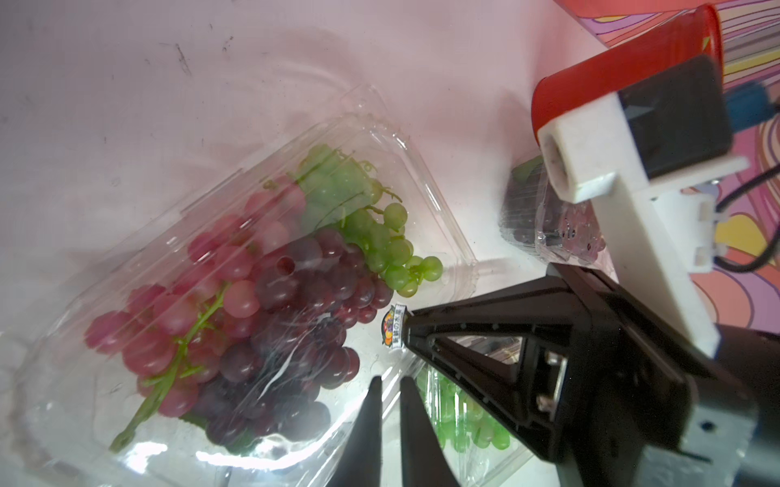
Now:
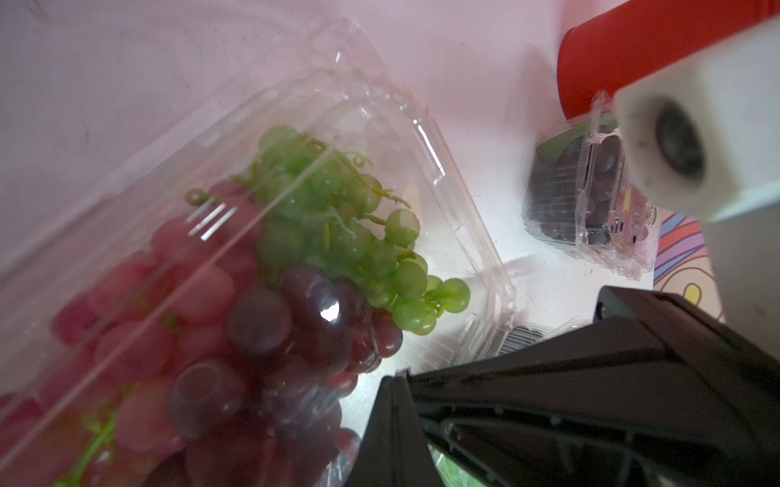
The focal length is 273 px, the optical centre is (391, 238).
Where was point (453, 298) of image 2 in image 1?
[430, 270]
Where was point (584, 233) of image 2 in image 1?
[542, 236]
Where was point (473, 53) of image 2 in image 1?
[460, 97]
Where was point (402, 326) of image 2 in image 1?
[392, 287]
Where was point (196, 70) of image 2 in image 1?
[276, 109]
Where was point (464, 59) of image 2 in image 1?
[453, 102]
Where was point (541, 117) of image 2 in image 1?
[516, 146]
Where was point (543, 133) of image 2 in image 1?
[517, 158]
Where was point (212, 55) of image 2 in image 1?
[286, 100]
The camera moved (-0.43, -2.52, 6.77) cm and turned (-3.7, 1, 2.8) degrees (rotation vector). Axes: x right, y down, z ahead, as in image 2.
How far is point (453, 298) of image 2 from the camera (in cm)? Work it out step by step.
In image 1: (430, 270)
Lens distortion: small
Without the rotation = (430, 270) rotated by (3.7, -1, -2.8) degrees = (426, 250)
Parallax in y = 250 - 298 = -48 px
Pixels from centre = 250 - 238 = 12 px
Depth = (focal length * move down - pixels from centre * move ahead) / parallax = (273 * (-2.52) - 12 * 6.77) / (-48) = (-687.96 - 81.24) / (-48) = -769.2 / (-48) = 16.0 cm
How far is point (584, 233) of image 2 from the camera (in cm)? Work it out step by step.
In image 1: (542, 236)
Lens distortion: small
Without the rotation = (542, 236) rotated by (3.7, -1, -2.8) degrees = (536, 211)
Parallax in x = 536 - 584 = -48 px
Pixels from centre = 536 - 391 = 145 px
Depth = (focal length * move right - pixels from centre * move ahead) / parallax = (273 * (-0.43) - 145 * 6.77) / (-48) = (-117.39 - 981.65) / (-48) = -1099.04 / (-48) = 22.9 cm
